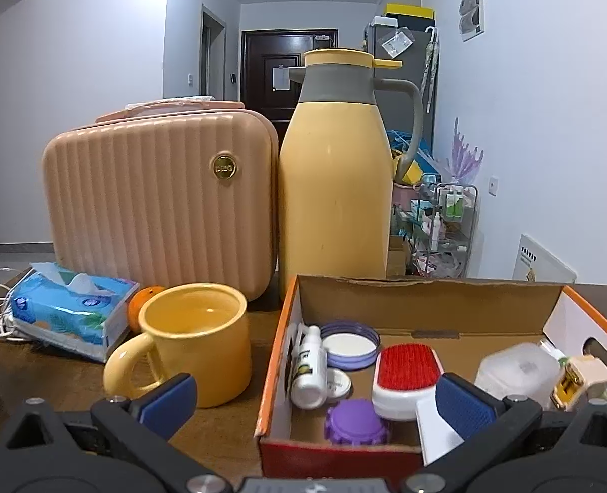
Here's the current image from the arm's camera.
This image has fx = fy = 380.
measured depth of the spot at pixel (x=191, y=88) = 114.2 in
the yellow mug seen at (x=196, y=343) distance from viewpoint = 10.7 in
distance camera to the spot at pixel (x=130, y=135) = 15.0 in
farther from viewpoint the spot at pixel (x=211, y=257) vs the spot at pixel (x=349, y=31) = the spot at pixel (x=349, y=31)
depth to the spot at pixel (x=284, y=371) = 10.7 in
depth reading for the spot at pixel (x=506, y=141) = 60.9 in
